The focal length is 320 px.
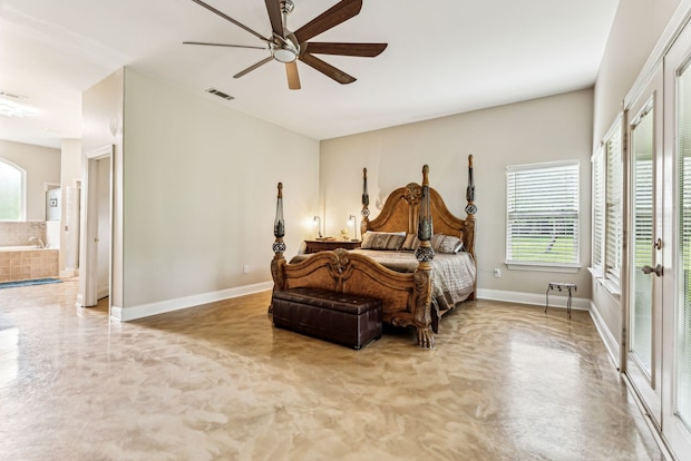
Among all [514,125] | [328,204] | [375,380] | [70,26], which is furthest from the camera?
[328,204]

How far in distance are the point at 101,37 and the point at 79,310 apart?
11.2ft

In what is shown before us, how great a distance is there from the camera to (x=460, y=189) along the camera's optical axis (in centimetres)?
533

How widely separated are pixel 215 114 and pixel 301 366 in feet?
13.2

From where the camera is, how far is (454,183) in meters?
5.38

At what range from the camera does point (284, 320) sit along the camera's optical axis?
138 inches

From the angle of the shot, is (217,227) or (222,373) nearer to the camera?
(222,373)

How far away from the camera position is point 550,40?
3.28m

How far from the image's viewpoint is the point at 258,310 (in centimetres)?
439

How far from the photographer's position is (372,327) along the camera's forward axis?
317 centimetres

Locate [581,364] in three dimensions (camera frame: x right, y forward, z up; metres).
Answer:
(1.95, 2.69, -1.11)

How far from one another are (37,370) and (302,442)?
7.72ft

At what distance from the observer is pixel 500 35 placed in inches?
126

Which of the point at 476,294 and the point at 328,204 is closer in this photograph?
the point at 476,294

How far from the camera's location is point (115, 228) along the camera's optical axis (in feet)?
12.9

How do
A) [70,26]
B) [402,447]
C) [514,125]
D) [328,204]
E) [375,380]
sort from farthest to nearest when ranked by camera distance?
1. [328,204]
2. [514,125]
3. [70,26]
4. [375,380]
5. [402,447]

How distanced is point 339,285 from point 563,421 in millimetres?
2259

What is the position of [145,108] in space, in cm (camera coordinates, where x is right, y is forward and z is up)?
(-252, 407, 154)

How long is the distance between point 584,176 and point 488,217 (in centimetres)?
132

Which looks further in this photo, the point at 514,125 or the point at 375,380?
the point at 514,125

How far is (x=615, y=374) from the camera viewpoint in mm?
2500

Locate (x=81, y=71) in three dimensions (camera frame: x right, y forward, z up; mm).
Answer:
(-3230, 3954, 1943)

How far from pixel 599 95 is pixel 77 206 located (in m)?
9.09
